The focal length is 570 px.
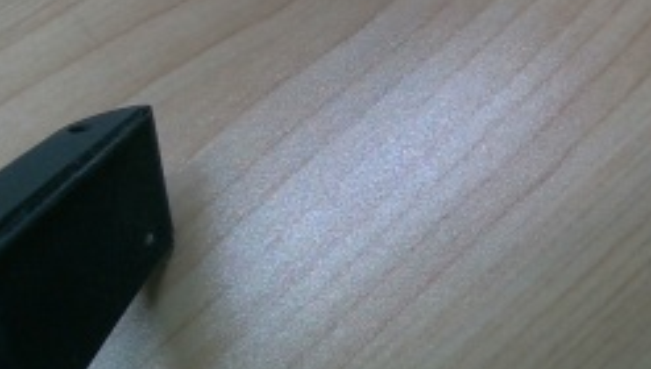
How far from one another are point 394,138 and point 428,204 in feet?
0.045

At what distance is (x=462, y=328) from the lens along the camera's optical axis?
0.308ft

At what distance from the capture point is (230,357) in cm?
9.8

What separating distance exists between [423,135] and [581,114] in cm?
3.0

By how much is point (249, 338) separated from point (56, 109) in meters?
0.057

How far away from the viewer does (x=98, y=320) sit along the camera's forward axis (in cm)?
7.7

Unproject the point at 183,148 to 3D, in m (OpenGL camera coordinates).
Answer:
(-0.025, 0.007, -0.109)

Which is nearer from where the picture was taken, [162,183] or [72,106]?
[162,183]

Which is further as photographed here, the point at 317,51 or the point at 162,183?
the point at 317,51

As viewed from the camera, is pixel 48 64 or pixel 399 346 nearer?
pixel 399 346

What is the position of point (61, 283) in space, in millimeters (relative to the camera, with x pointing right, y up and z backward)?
(-29, -11, -70)

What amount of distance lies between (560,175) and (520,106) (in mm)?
15

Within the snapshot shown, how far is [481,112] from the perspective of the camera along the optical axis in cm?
10.4

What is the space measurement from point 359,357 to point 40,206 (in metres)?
0.053

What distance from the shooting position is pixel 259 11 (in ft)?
0.379

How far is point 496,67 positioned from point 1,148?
3.66 inches

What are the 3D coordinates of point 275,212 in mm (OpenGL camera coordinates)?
(-8, -5, -104)

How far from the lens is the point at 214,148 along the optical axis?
0.355ft

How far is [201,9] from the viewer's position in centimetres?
11.7

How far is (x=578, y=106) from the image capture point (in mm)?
101

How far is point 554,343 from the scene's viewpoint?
0.091 metres
